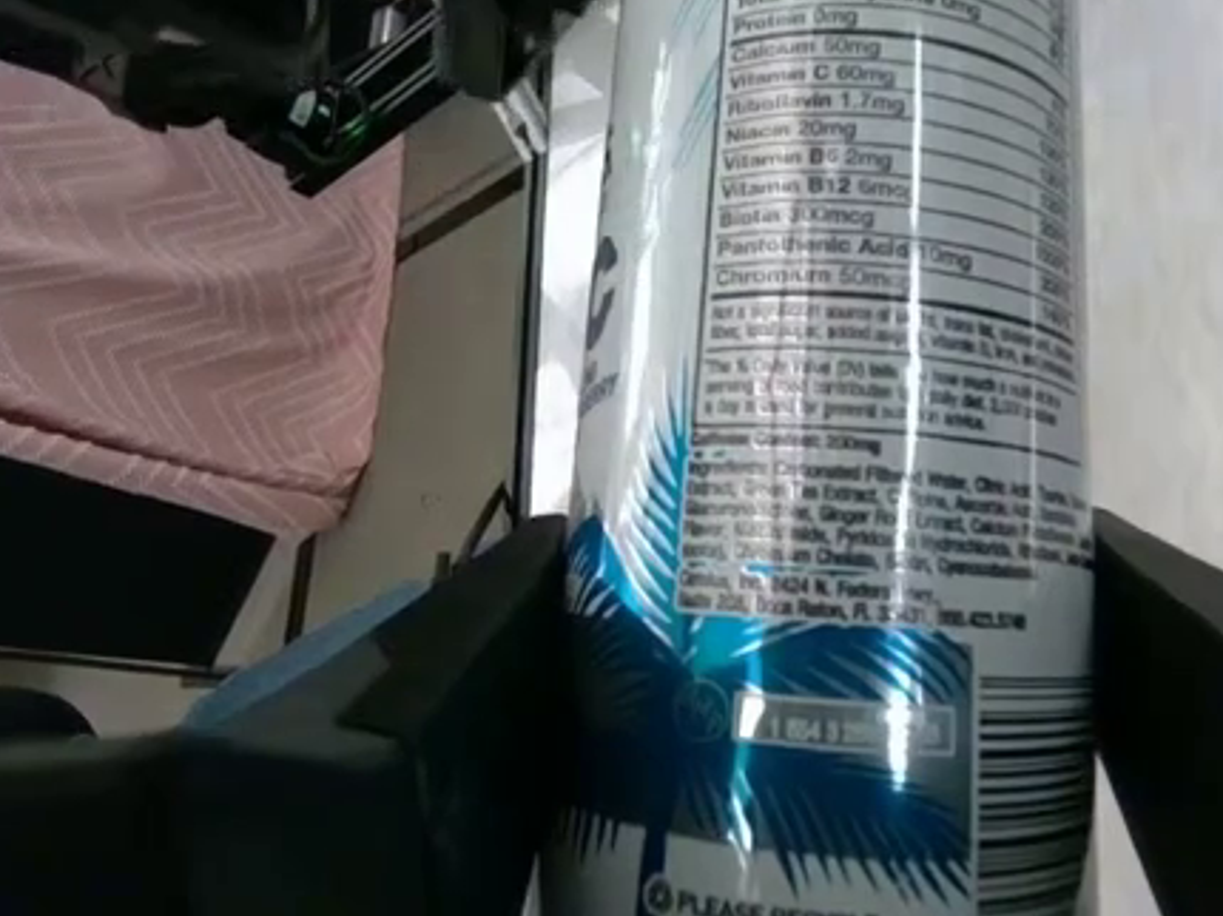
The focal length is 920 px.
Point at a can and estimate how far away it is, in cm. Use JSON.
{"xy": [831, 544], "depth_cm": 7.7}
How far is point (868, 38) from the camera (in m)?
0.088
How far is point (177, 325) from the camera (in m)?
1.931
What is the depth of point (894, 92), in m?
0.087
